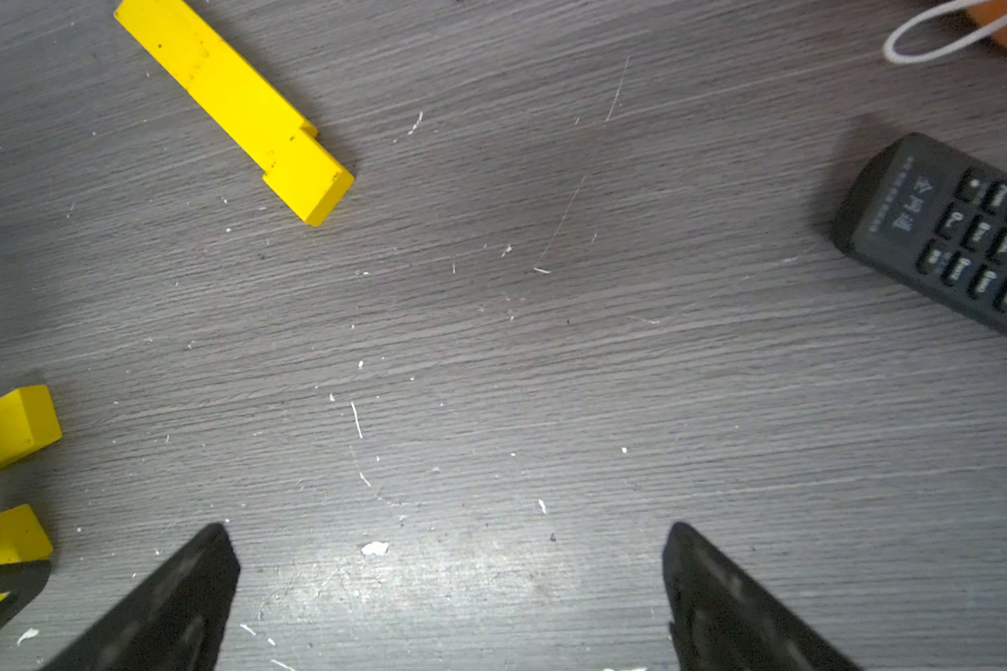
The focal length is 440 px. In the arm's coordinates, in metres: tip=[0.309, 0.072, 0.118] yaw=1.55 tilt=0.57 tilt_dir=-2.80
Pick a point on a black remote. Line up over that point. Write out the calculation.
Black remote: at (970, 257)
Where the gripper would land: (512, 431)
Error right in the image: about 0.159 m
Error up in the image: about 0.067 m
Image right, in the arm's axes = (cos(yaw), sin(yaw)) = (cos(1.55), sin(1.55)) = (0.021, 1.000)
Image up, in the arm's axes = (-sin(yaw), cos(yaw)) = (-1.000, 0.021)
Move = error right * image right + error up * image up = 0.159 * (0.021, 1.000) + 0.067 * (-1.000, 0.021) = (-0.064, 0.160) m
Target = tip + move = (0.309, 0.072) + (-0.064, 0.160) = (0.245, 0.232) m
Length of the move = sqrt((-0.064)^2 + 0.160^2) = 0.172 m
Already lined up (within 0.02 m)? 0.172 >= 0.02, so no
